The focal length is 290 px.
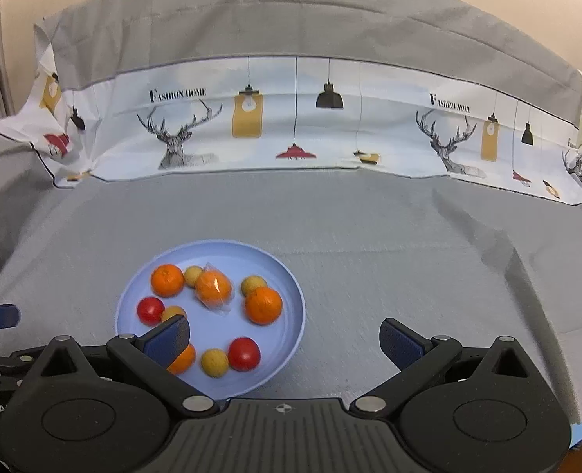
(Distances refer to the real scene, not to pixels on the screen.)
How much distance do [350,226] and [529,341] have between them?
12.10 inches

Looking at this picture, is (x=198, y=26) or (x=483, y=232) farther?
(x=198, y=26)

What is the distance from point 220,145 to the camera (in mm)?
573

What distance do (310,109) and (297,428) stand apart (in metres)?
0.599

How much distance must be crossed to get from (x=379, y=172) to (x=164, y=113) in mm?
466

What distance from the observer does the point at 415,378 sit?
0.066 m

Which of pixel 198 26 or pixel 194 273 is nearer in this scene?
pixel 194 273

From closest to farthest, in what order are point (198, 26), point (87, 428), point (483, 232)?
1. point (87, 428)
2. point (483, 232)
3. point (198, 26)

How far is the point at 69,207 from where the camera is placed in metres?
0.414

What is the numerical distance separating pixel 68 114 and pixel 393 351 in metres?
0.692

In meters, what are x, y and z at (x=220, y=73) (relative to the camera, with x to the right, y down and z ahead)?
(-0.145, -0.343, 0.531)

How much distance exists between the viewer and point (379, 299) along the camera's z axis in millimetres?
323

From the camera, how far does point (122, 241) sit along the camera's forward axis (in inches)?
14.80

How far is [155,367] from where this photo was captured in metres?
0.069

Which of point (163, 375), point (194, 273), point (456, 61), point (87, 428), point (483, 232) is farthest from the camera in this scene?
point (456, 61)

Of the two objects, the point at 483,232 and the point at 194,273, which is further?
the point at 483,232

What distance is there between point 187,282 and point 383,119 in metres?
0.519

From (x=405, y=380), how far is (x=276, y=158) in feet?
1.734

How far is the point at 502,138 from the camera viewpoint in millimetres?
611

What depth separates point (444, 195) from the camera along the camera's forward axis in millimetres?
461

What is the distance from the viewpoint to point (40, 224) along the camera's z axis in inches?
14.83

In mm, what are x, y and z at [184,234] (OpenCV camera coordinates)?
(-150, -4, 393)

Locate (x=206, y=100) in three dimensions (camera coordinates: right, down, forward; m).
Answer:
(-0.177, -0.291, 0.556)
